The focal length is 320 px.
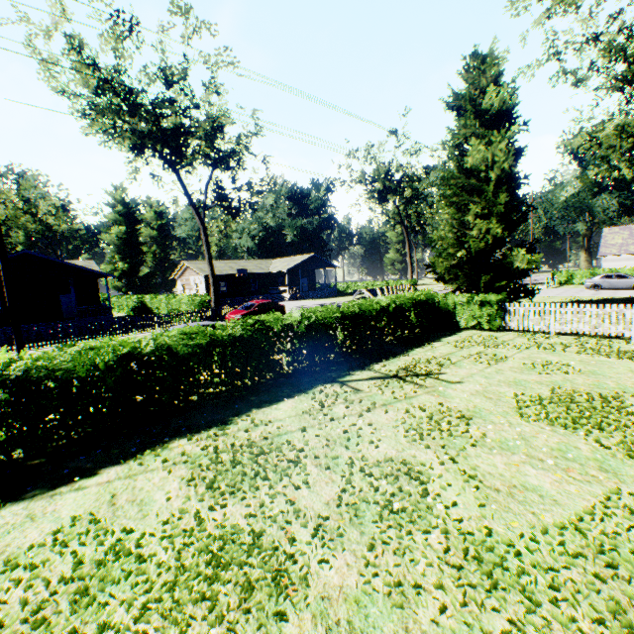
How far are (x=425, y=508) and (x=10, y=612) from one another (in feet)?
15.5

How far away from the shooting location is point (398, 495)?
178 inches

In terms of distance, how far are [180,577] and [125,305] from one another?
45361 millimetres

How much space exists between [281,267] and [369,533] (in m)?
44.3

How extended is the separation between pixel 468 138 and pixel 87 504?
24677 millimetres

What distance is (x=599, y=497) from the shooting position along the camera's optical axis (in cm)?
425

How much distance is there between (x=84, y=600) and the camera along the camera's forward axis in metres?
3.30

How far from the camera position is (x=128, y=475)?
18.1ft

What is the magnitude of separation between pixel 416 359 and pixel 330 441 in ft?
20.9

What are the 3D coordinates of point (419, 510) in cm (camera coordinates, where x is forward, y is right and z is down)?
(423, 137, 258)

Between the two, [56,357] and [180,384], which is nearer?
[56,357]

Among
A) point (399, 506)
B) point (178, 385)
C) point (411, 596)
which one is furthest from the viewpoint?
point (178, 385)

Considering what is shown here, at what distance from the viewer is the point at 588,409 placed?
6.76 metres

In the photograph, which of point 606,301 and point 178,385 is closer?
point 178,385

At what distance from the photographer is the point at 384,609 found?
303cm

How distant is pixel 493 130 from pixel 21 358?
2451 centimetres

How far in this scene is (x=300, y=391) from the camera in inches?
354

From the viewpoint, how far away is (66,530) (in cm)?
432

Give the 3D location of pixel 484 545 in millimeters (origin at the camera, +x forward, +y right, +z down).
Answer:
(3566, 1889, 2569)

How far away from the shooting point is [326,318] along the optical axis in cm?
1120

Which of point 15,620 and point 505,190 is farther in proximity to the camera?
point 505,190

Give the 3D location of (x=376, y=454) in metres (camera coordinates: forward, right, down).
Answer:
(5.64, 1.07, 2.44)

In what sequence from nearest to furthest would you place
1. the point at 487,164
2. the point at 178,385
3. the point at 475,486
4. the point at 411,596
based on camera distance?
the point at 411,596
the point at 475,486
the point at 178,385
the point at 487,164
